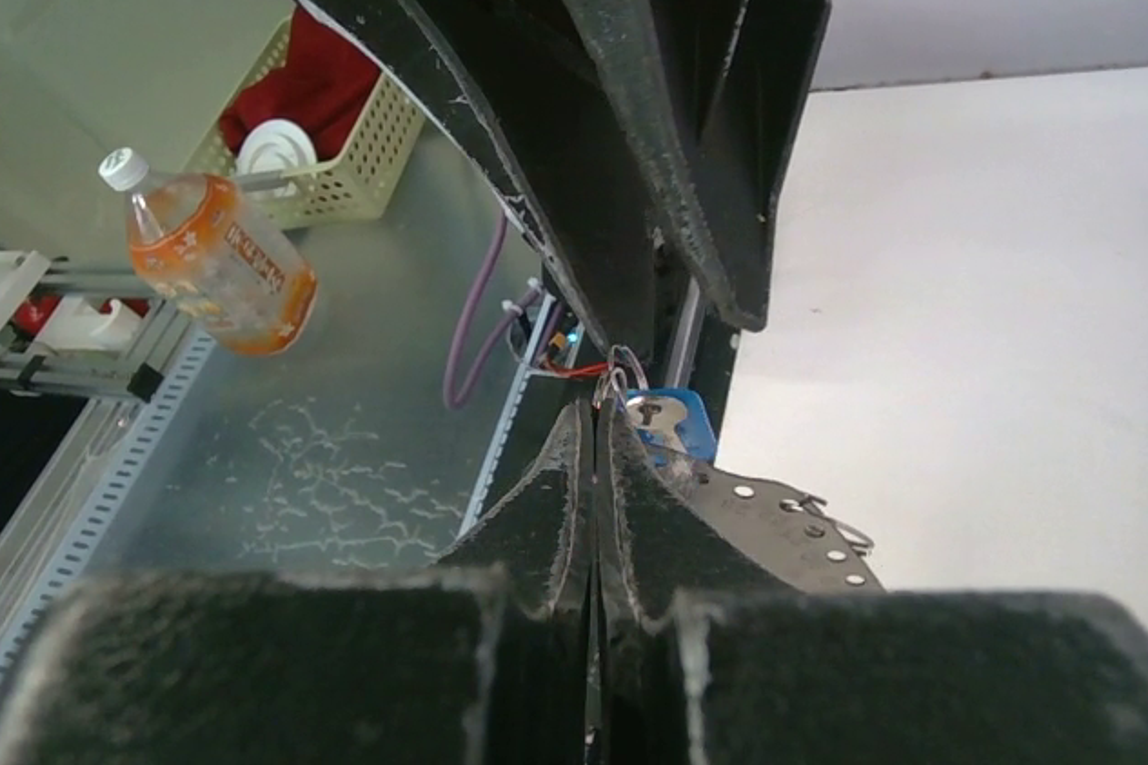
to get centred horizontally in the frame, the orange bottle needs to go right.
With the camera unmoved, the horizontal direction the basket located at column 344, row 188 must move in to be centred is right.
